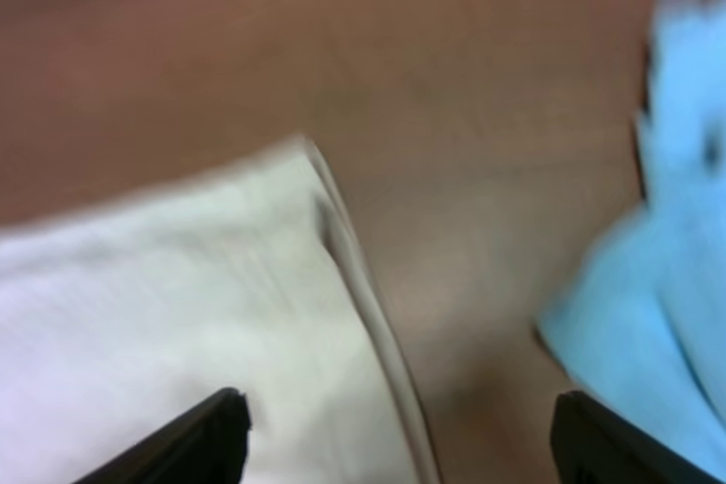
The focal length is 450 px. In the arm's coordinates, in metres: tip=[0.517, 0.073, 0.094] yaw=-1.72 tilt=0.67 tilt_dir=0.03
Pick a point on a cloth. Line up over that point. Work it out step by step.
Cloth: at (696, 326)
Going straight down, the gripper lands at: (431, 383)
Offset right in the picture: about 0.098 m
Offset up in the picture: about 0.024 m
Picture right, in the arm's axes = (cos(yaw), sin(yaw)) = (cos(-1.72), sin(-1.72)) = (-0.149, -0.989)
Picture up, in the arm's axes = (-sin(yaw), cos(yaw)) = (0.989, -0.149)
Move = offset right * picture right + offset up * picture up = 0.098 * (-0.149, -0.989) + 0.024 * (0.989, -0.149) = (0.009, -0.100) m
Target = tip + move = (0.517, 0.073) + (0.009, -0.100) = (0.526, -0.027) m
Length of the move = sqrt(0.009^2 + (-0.100)^2) = 0.100 m
Lined up before moving (within 0.02 m)? 0.100 >= 0.02, so no
